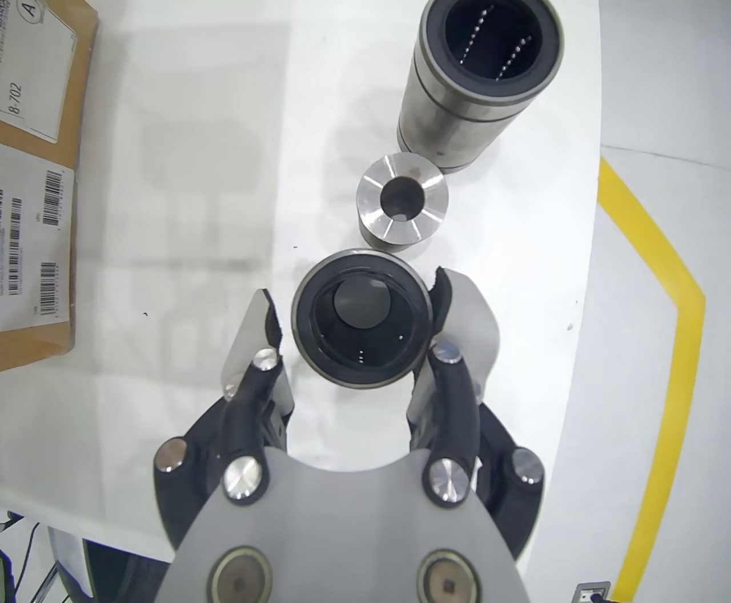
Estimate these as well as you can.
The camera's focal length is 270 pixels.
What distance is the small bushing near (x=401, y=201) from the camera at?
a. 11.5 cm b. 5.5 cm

a

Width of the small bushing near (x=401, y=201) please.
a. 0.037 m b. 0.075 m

a

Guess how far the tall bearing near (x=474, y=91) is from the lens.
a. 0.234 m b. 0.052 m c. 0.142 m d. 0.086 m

d

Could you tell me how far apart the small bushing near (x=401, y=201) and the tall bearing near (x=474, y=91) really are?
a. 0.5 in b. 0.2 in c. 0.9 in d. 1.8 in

d

